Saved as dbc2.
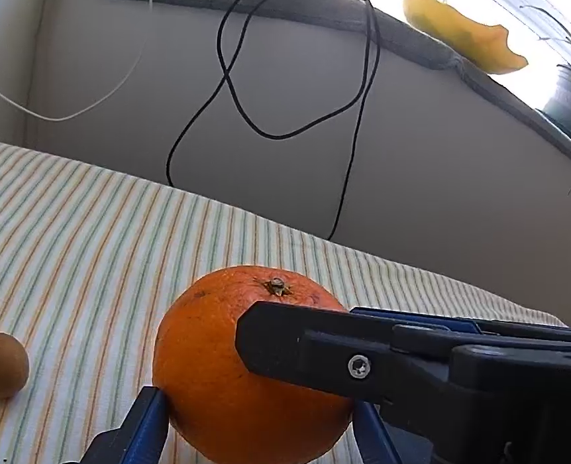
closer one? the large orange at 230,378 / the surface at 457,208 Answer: large orange at 230,378
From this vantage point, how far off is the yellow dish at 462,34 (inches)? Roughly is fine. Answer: 17
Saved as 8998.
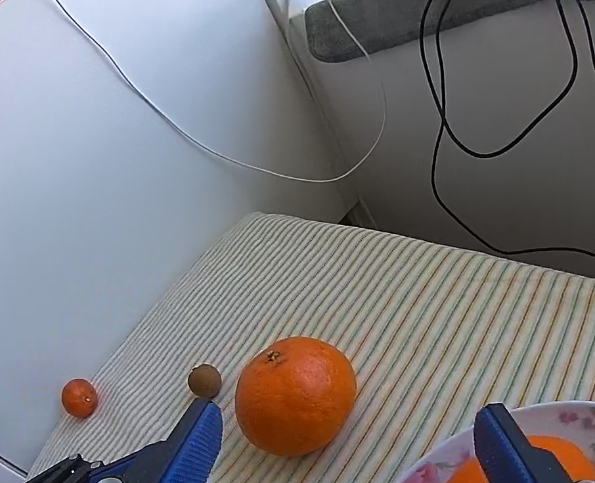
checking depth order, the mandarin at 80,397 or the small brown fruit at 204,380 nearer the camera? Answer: small brown fruit
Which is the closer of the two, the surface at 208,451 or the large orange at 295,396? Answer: surface at 208,451
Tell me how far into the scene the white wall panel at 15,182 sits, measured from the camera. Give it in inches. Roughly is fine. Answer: 13
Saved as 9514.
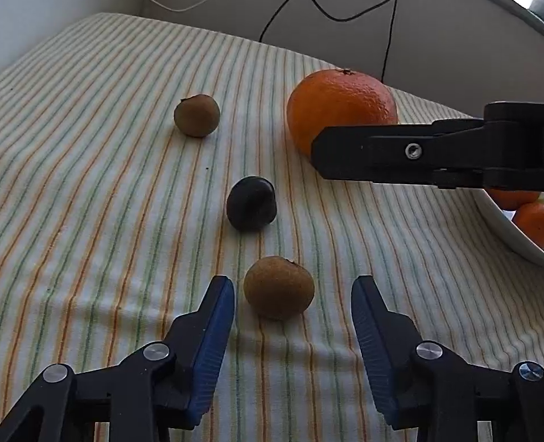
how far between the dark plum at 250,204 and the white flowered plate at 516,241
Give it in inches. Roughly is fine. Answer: 7
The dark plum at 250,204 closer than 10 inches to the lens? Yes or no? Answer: yes
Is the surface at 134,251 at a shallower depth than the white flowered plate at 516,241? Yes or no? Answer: yes
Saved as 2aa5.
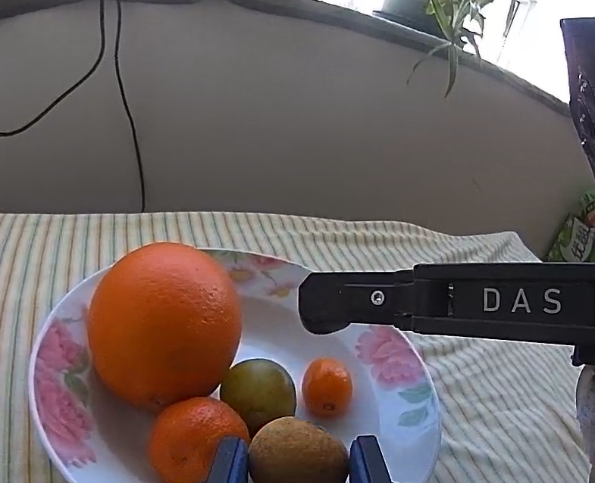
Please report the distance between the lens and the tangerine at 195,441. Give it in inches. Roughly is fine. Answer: 6
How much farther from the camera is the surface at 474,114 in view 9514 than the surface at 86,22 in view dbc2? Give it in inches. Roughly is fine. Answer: 8
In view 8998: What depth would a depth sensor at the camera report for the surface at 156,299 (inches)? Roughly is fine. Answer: 18
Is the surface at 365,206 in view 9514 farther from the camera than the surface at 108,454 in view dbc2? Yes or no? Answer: yes
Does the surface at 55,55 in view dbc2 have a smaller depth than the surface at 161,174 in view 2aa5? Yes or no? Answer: yes
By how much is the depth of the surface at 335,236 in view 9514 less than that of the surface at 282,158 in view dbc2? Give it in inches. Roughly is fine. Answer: 12
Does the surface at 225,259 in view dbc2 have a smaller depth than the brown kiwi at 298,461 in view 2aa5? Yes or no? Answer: no
